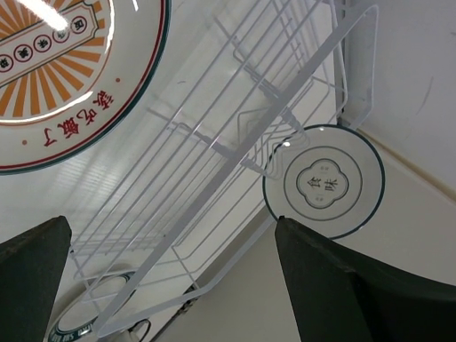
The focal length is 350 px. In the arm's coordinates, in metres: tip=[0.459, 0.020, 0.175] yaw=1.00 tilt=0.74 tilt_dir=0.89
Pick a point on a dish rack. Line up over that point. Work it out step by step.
Dish rack: pixel (273, 77)
Where the gripper would land: (4, 57)
Offset right in the image: about 0.315 m
Offset up in the image: about -0.182 m
Image right, in the arm's axes = (cos(yaw), sin(yaw)) = (cos(1.00), sin(1.00)) = (0.540, 0.841)
Image up, in the arm's axes = (-sin(yaw), cos(yaw)) = (-0.841, 0.540)
Move = offset right * image right + offset up * image up = 0.315 * (0.540, 0.841) + (-0.182) * (-0.841, 0.540) = (0.323, 0.167) m
Target = tip + move = (0.459, 0.020) + (0.323, 0.167) = (0.782, 0.187) m
Length of the move = sqrt(0.323^2 + 0.167^2) = 0.364 m
Lined up to begin with (within 0.02 m)? 0.364 >= 0.02, so no
